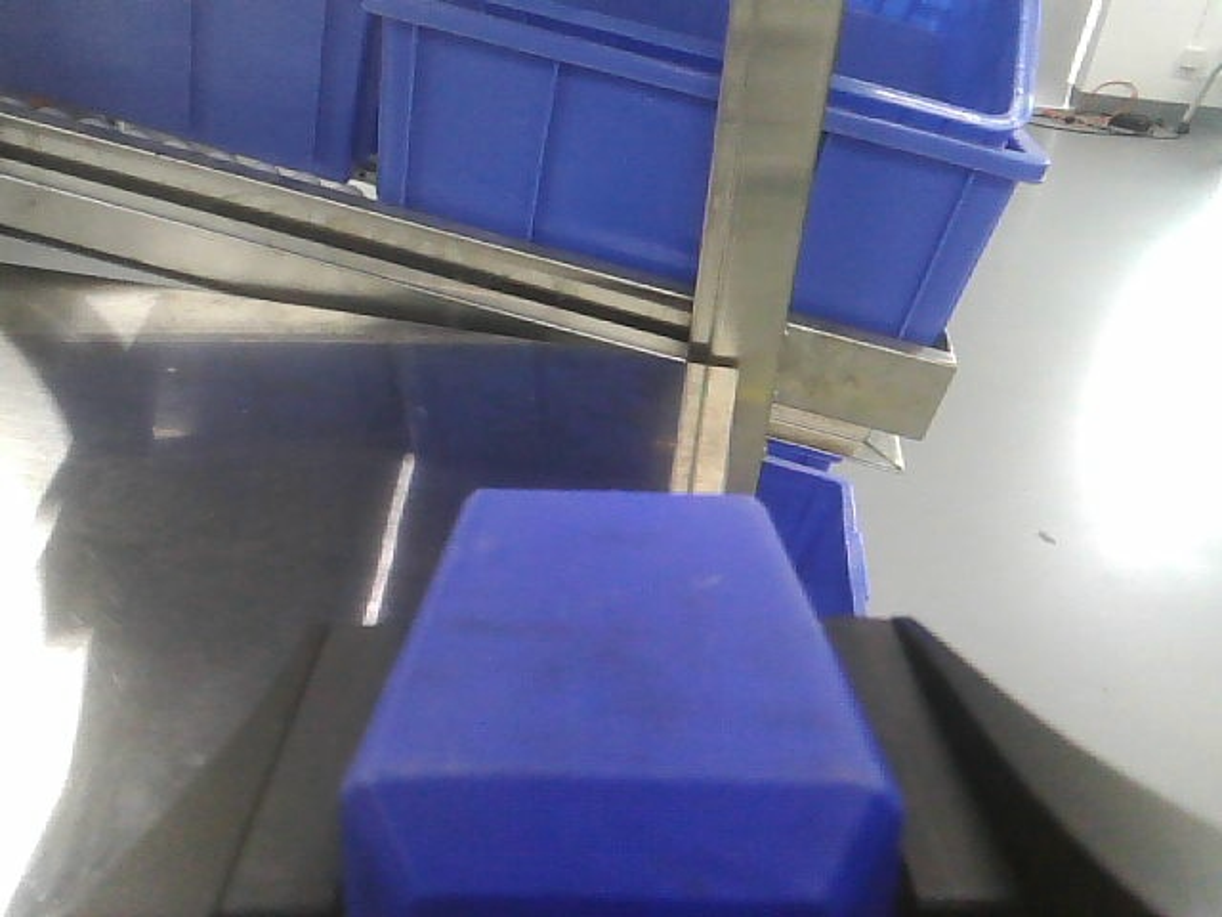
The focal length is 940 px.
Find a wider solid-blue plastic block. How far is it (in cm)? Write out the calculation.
Location: (617, 726)
Edges: (380, 703), (854, 703)
Size in pixels = 854 − 380 = 474 px
Actual size ≈ 3.9 cm
Depth = focal length × actual size ÷ size in pixels = 940 × 3.9 ÷ 474 = 7.7 cm
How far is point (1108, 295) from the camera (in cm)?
267.0
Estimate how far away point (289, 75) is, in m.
0.73
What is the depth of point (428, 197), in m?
0.71
